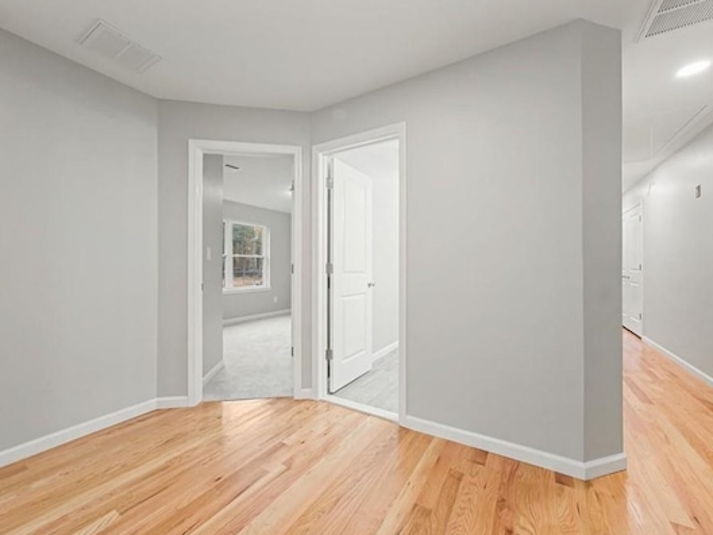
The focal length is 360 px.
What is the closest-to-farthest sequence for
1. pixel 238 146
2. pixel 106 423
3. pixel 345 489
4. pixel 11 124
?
pixel 345 489 < pixel 11 124 < pixel 106 423 < pixel 238 146

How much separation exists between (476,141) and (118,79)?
243 centimetres

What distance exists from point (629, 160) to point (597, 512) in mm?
4331

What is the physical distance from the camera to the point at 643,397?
9.51 ft

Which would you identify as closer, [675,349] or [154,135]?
[154,135]

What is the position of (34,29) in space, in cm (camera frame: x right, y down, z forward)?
(-175, -130, 197)

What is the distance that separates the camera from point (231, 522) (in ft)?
4.88

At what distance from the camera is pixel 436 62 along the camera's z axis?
2.24 meters

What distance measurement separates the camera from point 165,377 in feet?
9.02

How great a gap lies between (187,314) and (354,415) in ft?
4.92

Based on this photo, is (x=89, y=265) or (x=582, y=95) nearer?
(x=582, y=95)

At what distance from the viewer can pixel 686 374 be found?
356cm

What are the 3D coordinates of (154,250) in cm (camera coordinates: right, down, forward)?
(-154, -13, 272)

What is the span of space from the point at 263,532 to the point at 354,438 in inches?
35.2

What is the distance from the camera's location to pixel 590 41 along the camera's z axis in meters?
1.86

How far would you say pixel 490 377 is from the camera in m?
2.08

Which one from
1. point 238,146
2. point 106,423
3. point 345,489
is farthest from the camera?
point 238,146

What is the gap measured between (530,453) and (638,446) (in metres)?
0.75

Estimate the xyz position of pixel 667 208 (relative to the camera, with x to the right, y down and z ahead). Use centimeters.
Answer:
(362, -68, 417)

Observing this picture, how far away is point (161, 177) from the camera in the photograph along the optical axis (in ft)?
9.02

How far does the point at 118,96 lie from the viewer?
2517mm

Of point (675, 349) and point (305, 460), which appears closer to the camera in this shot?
point (305, 460)

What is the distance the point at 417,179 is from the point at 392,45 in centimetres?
78
